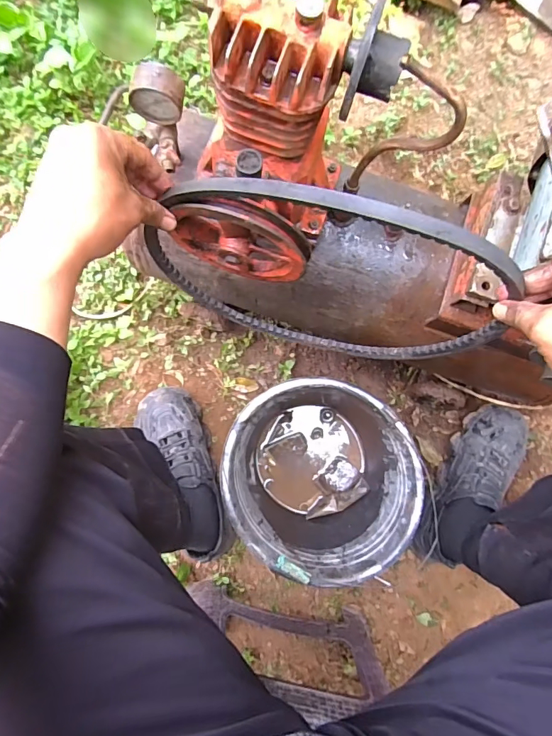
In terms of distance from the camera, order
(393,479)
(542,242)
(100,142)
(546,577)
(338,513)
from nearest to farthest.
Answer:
(100,142), (542,242), (546,577), (393,479), (338,513)

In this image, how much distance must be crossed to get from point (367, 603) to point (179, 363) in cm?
54.0

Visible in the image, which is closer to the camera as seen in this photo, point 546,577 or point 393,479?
point 546,577

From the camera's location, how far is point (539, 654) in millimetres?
371

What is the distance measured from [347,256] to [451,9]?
672 mm

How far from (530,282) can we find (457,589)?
0.644 meters

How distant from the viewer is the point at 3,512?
0.253m

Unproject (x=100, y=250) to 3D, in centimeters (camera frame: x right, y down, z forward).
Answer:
(-13.2, -8.8, 32.7)

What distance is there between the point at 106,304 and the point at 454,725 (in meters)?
0.750

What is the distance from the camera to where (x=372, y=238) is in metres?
0.543

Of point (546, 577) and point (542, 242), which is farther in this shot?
point (546, 577)

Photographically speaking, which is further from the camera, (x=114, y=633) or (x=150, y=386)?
(x=150, y=386)

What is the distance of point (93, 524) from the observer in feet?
1.170

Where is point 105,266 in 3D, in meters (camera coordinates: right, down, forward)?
(-0.308, -0.182, 0.786)

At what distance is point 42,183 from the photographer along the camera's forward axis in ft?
1.035

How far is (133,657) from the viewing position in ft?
1.073

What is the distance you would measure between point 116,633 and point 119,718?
0.172 ft

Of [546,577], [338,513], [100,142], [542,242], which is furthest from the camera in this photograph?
[338,513]

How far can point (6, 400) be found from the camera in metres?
0.263

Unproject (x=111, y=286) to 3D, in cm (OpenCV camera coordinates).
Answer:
(-29.6, -14.6, 78.5)

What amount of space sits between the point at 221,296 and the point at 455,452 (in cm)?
49.2

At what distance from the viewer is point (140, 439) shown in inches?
24.05

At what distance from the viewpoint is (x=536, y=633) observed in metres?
0.388
